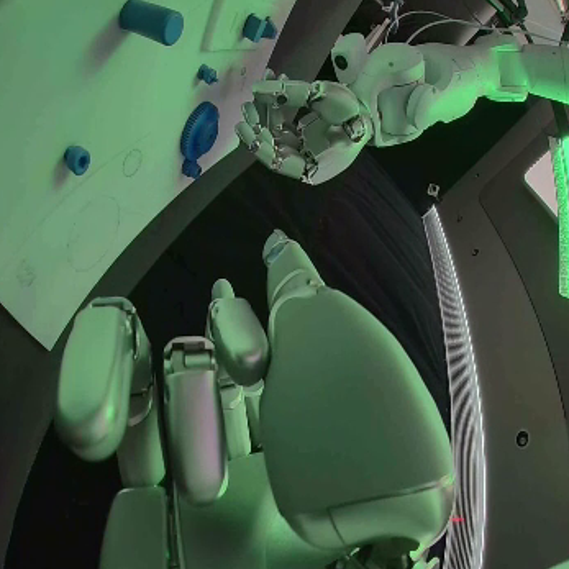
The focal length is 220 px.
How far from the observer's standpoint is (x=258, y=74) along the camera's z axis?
0.296 meters

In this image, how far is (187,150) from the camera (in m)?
0.236

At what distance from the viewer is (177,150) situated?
0.774ft

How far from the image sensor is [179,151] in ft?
0.790

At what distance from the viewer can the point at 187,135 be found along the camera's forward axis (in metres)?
0.225

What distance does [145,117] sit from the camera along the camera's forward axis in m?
0.159

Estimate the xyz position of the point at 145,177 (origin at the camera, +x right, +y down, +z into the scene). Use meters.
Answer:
(-0.148, -0.096, 0.204)

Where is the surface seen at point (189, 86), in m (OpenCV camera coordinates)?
(-0.097, -0.169, 0.189)

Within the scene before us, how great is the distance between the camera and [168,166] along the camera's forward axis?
0.766ft

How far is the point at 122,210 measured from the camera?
19.1 centimetres

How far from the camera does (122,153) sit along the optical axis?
155 mm
